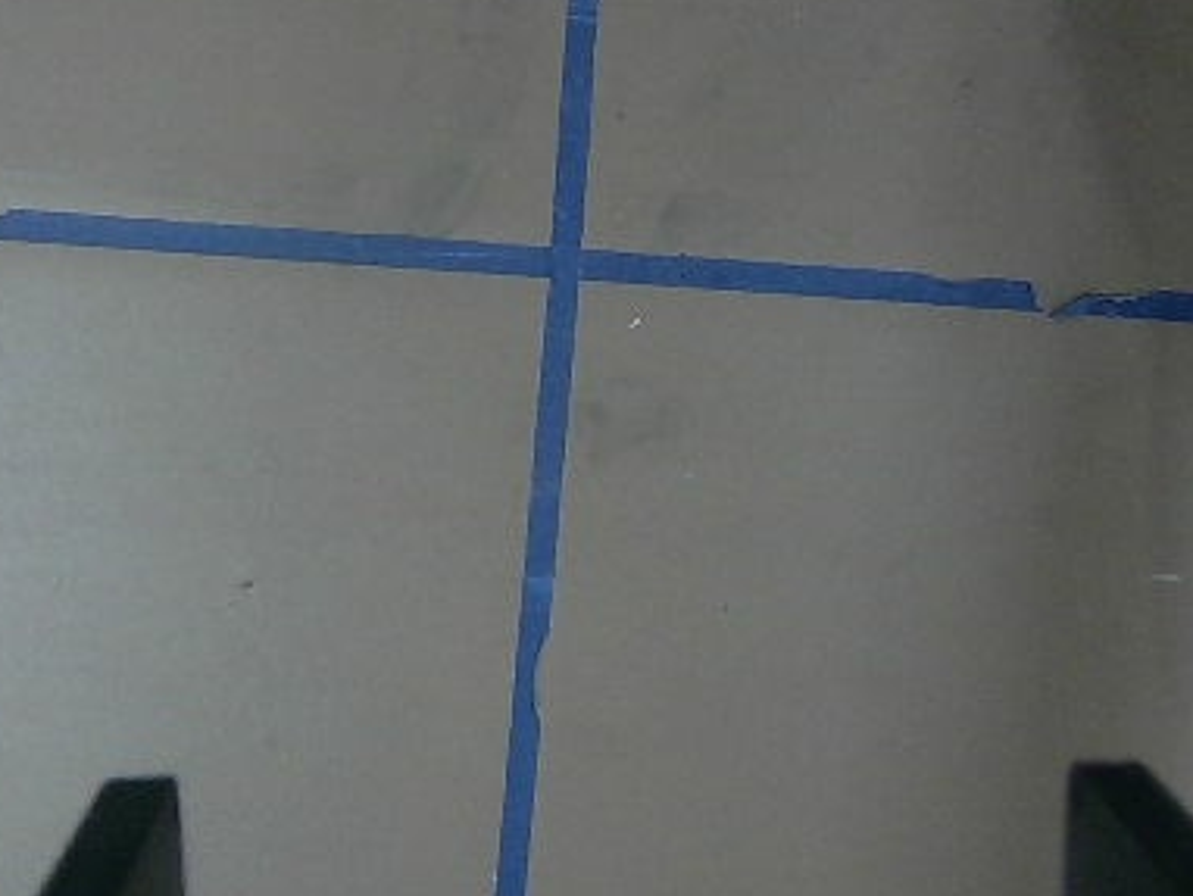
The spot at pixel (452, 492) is 0.0 inches above the table.
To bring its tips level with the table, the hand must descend 11.9 inches.
